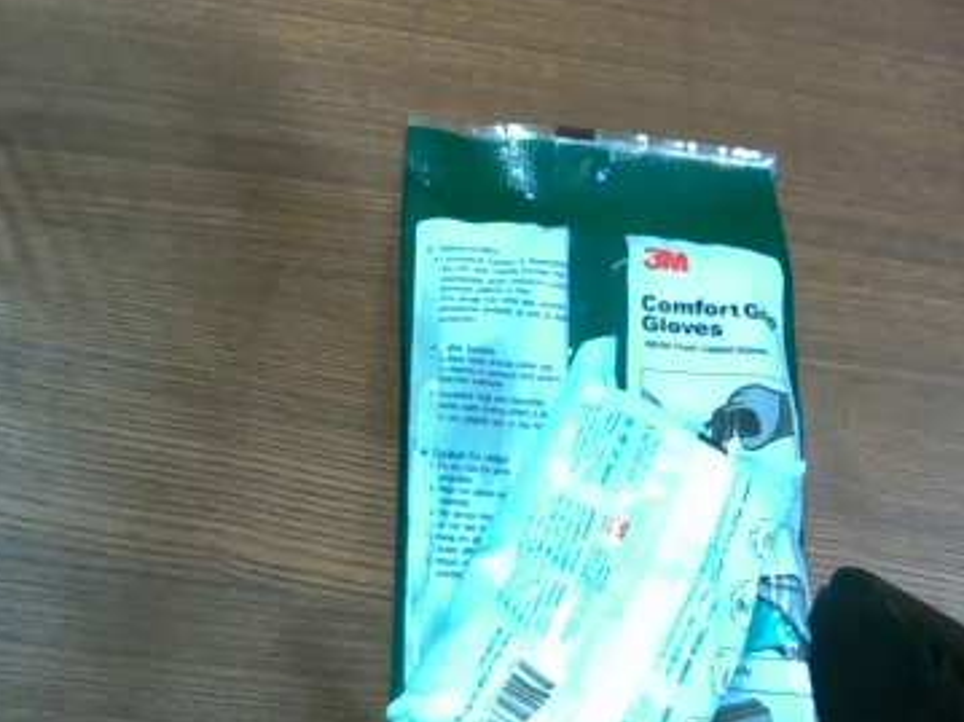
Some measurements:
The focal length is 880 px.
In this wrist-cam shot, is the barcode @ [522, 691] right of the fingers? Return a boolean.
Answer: true
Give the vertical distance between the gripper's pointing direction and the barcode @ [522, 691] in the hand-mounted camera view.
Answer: Estimate: 11.4 cm down.
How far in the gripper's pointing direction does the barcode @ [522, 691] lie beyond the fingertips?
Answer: 8.8 cm from the fingertips.
